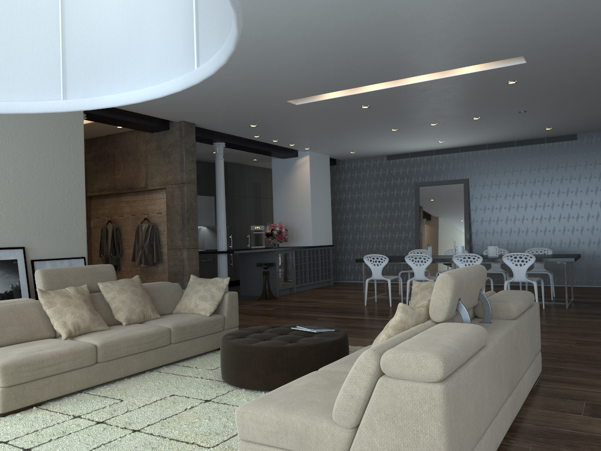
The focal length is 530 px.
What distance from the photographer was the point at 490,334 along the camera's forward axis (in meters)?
2.89

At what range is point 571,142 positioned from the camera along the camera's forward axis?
10.5 meters

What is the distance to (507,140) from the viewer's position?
36.0ft

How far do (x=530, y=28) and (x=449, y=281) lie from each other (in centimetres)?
330

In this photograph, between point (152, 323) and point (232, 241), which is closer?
point (152, 323)

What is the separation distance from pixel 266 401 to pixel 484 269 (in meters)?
1.63

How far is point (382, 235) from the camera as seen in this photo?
1258 centimetres

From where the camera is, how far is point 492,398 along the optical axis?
2.61 m

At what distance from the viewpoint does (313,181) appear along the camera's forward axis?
11637mm

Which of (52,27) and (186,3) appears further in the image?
(52,27)

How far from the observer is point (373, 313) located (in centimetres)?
773

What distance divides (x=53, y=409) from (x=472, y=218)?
9.64 metres

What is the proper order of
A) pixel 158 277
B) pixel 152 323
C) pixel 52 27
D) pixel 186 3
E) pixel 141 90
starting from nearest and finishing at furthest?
1. pixel 186 3
2. pixel 141 90
3. pixel 52 27
4. pixel 152 323
5. pixel 158 277

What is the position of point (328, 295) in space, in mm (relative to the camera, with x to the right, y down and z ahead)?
(541, 1350, 10320)

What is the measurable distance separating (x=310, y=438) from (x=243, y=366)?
1766 mm

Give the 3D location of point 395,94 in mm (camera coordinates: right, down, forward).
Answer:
(1264, -1738, 7072)

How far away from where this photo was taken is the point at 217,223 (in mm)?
9617

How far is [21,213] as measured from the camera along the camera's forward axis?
19.5 feet

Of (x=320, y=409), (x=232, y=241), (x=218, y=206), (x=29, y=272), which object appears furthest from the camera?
(x=232, y=241)

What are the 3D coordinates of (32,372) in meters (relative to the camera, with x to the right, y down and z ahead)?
(-1.86, 1.02, 3.68)

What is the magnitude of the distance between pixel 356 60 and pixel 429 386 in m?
4.34

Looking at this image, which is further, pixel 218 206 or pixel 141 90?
pixel 218 206

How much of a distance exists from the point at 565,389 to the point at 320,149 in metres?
8.16
